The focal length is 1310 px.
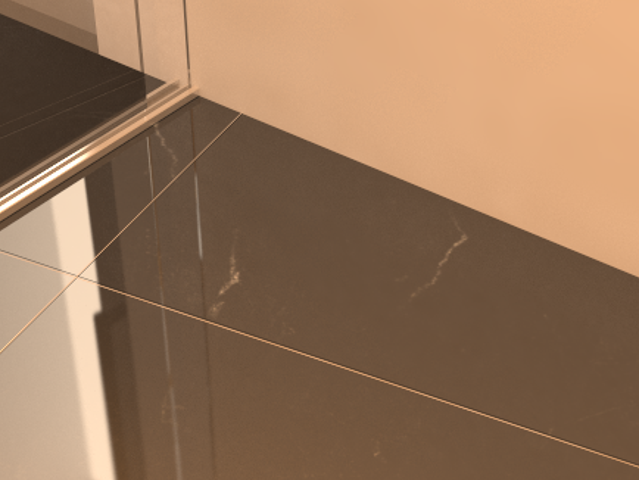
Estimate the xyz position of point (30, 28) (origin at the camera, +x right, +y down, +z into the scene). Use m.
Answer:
(-0.51, -0.37, 2.27)

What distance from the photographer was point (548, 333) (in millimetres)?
2132

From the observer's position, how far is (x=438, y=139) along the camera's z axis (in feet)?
7.78

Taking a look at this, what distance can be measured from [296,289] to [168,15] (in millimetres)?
678

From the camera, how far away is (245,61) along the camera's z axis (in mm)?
2580

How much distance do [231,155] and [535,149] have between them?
0.62 m

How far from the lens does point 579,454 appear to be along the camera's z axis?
1.92 meters

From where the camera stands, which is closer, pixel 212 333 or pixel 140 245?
pixel 212 333

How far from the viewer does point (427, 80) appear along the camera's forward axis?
2315 millimetres

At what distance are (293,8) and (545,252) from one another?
65 centimetres

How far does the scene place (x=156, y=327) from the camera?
2.14m

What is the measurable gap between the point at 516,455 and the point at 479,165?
614 mm

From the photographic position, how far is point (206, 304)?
2190mm

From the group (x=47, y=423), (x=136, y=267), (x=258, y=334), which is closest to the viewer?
(x=47, y=423)

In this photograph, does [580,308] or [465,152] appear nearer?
[580,308]

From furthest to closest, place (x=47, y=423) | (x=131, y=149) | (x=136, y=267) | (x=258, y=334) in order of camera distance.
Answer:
1. (x=131, y=149)
2. (x=136, y=267)
3. (x=258, y=334)
4. (x=47, y=423)

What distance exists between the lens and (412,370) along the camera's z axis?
206 cm

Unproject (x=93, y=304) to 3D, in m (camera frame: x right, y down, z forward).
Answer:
(-0.38, 0.11, 2.19)

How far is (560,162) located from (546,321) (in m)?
0.28

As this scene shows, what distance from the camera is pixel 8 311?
2174 millimetres

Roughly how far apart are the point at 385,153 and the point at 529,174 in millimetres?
313

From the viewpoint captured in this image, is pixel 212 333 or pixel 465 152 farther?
pixel 465 152

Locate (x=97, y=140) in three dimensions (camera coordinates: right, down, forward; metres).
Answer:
(-0.43, -0.19, 2.53)
